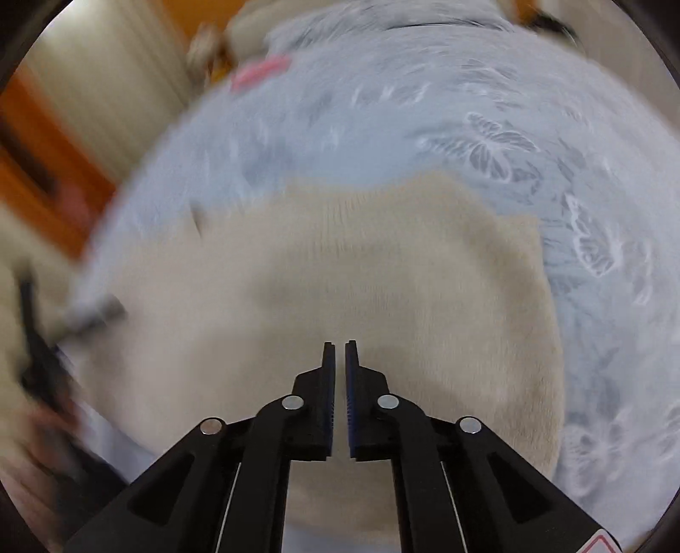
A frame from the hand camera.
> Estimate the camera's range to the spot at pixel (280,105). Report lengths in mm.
Depth: 462 millimeters.
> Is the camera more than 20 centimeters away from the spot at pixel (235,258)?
yes
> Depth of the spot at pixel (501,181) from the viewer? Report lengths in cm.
19.9 centimeters, roughly.
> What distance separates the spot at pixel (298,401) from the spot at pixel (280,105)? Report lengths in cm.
Somewhere around 58.6 centimeters.
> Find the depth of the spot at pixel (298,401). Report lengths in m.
It's roughly 0.079 meters from the lens.
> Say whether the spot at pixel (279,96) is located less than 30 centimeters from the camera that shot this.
no
